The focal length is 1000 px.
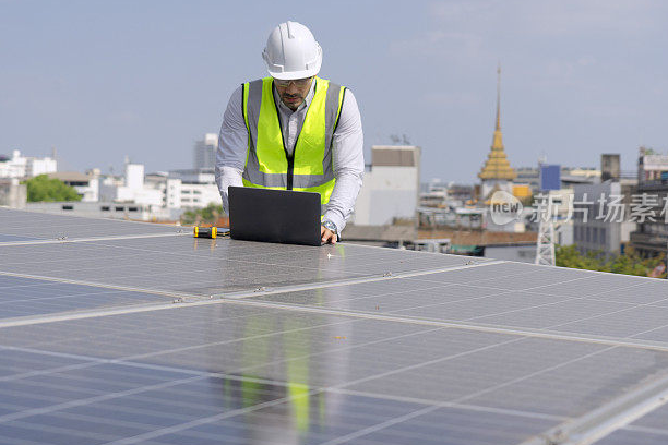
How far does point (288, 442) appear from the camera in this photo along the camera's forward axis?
2.76 metres

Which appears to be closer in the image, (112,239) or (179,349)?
(179,349)

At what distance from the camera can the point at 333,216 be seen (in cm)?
825

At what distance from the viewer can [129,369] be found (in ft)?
11.8

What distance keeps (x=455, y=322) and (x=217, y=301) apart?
1.25 meters

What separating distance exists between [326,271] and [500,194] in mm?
70351

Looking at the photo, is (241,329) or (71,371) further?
(241,329)

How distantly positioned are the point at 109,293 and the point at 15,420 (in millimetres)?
2610

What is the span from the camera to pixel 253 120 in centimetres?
879

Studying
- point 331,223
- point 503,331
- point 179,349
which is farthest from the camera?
point 331,223

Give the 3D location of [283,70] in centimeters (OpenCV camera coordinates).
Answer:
(-43, -128, 842)

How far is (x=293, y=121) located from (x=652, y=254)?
249 ft

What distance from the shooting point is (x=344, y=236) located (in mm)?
74356

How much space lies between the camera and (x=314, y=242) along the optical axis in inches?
322

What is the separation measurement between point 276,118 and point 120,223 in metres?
2.46

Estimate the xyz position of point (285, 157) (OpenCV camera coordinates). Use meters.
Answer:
(-0.43, -0.57, 8.81)

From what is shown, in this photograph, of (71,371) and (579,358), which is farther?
(579,358)

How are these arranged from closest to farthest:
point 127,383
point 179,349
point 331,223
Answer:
point 127,383 → point 179,349 → point 331,223

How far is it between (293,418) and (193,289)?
2.73 meters

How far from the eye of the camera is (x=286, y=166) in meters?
8.84

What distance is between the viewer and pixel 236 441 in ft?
9.03

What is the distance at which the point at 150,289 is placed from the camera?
5631 millimetres

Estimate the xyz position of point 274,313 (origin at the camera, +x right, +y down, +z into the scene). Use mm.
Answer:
(-295, 452, 4964)
